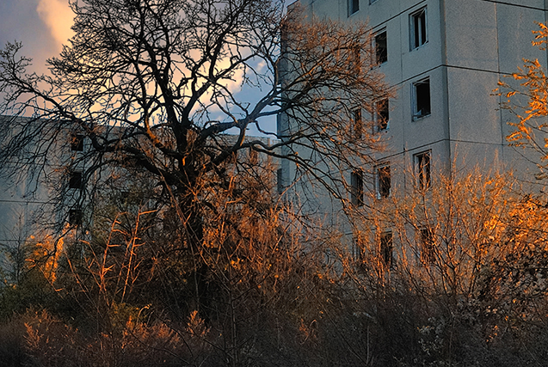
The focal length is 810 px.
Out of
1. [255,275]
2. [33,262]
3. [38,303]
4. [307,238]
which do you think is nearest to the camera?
[255,275]

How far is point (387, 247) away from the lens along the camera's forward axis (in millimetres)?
19269

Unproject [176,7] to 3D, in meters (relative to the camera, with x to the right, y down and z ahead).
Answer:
(-2.54, -4.58, 20.84)

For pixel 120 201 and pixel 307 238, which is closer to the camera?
pixel 307 238

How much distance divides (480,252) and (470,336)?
4.91 m

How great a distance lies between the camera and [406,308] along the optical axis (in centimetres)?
982

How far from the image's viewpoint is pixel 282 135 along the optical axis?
22.7 meters

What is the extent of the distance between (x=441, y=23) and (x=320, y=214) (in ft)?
29.0

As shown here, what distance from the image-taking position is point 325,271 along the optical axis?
13.6 m

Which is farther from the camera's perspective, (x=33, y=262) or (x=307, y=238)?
(x=33, y=262)

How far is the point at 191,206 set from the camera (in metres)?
18.6

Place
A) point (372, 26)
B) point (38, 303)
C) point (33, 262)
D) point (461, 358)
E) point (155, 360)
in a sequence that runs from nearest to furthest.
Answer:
point (461, 358) → point (155, 360) → point (33, 262) → point (38, 303) → point (372, 26)

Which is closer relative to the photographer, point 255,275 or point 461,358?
point 461,358

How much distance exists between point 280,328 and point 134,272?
731 cm

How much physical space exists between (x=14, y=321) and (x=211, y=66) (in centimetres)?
812

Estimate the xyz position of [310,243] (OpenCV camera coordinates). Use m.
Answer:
(0.72, 1.24, 16.71)

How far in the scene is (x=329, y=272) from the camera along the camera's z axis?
14073mm

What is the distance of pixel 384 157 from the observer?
25.3 metres

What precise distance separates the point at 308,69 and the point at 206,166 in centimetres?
409

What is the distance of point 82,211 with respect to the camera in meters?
20.4

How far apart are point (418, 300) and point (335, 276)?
3.84 m

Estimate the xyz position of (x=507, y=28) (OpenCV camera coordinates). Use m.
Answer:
(8.61, -5.76, 30.85)

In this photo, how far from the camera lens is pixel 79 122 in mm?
20268
